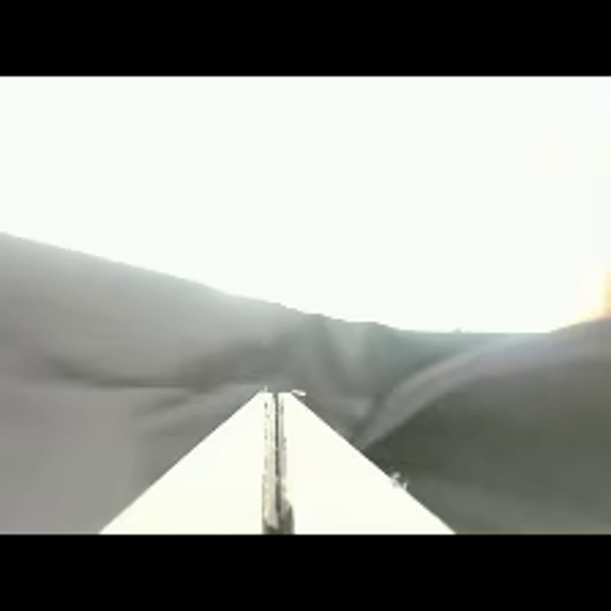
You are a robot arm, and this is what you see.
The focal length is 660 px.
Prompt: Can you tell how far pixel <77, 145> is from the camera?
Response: That's 26.4cm.

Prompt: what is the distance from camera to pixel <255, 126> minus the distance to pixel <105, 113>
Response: Roughly 7.7cm.

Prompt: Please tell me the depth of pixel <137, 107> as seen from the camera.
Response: It's about 28.5cm away.

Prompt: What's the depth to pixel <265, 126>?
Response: 35.5cm.

